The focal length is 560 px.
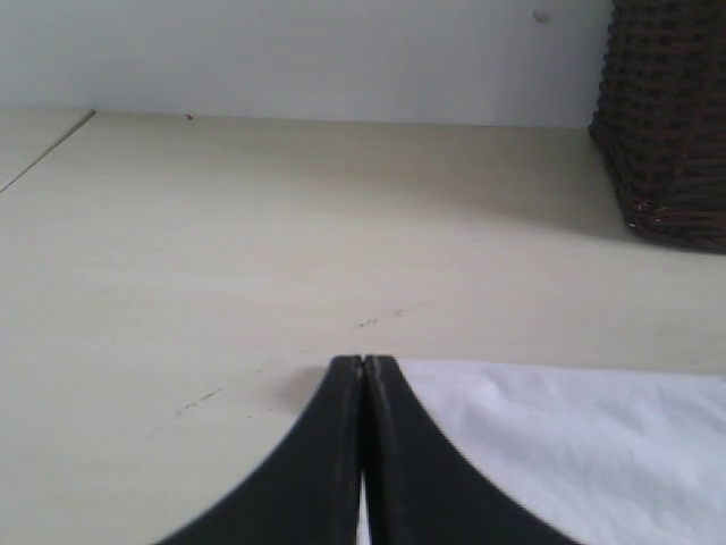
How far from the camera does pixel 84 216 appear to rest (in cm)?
49.8

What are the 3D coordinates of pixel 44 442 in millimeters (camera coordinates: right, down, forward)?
(-173, 107, 309)

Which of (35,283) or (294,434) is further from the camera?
(35,283)

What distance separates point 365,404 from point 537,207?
45.4 cm

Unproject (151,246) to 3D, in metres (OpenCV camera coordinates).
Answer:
(-0.172, 0.000, 0.461)

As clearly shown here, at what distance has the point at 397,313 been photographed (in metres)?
0.40

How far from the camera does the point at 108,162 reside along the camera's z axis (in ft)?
1.92

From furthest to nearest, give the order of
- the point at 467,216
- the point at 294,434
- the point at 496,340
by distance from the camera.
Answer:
the point at 467,216 → the point at 496,340 → the point at 294,434

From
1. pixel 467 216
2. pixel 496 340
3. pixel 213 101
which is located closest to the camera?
pixel 496 340

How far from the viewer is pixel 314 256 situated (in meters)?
0.45

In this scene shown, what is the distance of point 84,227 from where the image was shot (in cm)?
48.4

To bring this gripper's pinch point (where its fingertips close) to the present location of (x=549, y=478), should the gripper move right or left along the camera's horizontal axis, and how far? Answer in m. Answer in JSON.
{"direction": "right", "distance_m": 0.095}

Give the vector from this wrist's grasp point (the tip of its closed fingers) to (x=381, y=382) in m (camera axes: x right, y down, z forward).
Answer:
(0.002, -0.007, -0.018)

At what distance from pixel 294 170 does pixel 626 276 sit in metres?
0.32

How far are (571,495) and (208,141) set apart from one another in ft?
1.66

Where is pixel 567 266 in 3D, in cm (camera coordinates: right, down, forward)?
(16.2, 1.5, 44.1)

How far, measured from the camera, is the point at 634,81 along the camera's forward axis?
48.5cm

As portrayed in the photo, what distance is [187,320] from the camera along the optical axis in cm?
38.9

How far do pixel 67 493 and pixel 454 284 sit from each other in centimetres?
27.6

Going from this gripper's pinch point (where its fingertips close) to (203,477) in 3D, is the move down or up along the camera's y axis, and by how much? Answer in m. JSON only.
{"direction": "down", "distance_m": 0.087}

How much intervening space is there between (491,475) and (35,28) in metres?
0.67

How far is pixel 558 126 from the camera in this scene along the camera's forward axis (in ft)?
2.15

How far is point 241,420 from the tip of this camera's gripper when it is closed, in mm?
224

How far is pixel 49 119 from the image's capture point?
2.203 ft

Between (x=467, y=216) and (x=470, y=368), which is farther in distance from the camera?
(x=467, y=216)

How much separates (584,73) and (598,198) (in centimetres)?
17.1

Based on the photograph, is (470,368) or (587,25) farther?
(587,25)
